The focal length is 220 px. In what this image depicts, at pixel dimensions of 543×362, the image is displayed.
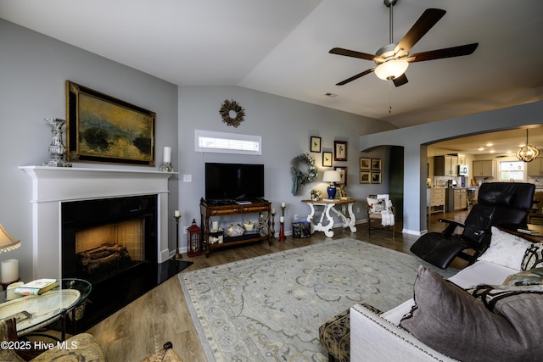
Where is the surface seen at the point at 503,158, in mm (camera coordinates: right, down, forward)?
(9062, -895, 8430)

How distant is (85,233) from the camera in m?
2.40

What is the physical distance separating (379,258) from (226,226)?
2.51 meters

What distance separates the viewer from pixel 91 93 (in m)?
2.35

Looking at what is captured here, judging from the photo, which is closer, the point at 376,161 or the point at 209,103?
the point at 209,103

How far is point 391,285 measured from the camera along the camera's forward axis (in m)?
2.35

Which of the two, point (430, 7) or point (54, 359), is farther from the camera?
point (430, 7)

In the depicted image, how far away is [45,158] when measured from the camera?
6.67ft

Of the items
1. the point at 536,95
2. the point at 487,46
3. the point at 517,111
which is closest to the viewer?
the point at 487,46

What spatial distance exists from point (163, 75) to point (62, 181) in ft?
6.16

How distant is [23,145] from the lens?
1.90 meters

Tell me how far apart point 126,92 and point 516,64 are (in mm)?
5335

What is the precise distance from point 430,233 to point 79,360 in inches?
142

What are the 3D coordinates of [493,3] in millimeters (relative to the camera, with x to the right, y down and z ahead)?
(2104, -1681, 2047)

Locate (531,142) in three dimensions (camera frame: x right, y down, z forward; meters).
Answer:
(7.57, -1.14, 6.29)

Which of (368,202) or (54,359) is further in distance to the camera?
(368,202)

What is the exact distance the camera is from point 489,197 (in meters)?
3.03

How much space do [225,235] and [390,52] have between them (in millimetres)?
3404

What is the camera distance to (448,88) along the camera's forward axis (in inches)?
153

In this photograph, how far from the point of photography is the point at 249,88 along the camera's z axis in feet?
13.3

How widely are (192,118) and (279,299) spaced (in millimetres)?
2955

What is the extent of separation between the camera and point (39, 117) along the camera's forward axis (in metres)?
2.00

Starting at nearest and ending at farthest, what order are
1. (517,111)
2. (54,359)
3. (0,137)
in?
1. (54,359)
2. (0,137)
3. (517,111)
